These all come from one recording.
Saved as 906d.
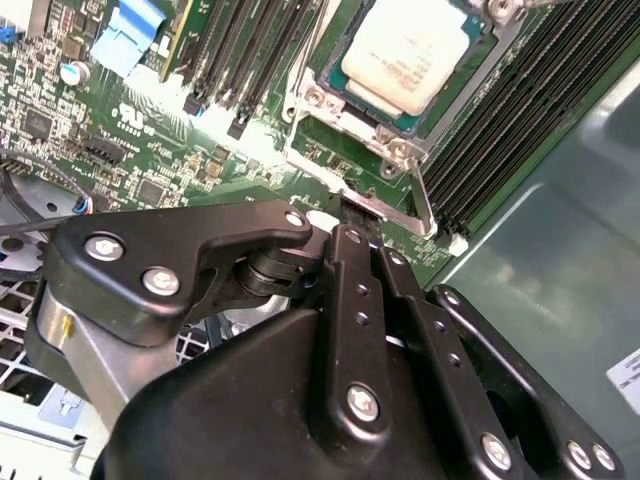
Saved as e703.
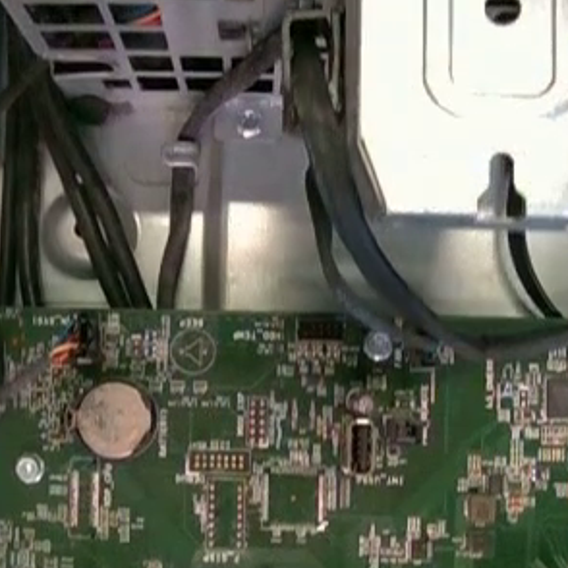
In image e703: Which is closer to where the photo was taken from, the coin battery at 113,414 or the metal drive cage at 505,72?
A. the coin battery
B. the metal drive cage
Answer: B. the metal drive cage
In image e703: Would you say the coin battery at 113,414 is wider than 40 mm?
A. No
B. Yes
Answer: A. No
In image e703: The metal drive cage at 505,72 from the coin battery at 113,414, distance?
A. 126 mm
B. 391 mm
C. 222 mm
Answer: A. 126 mm
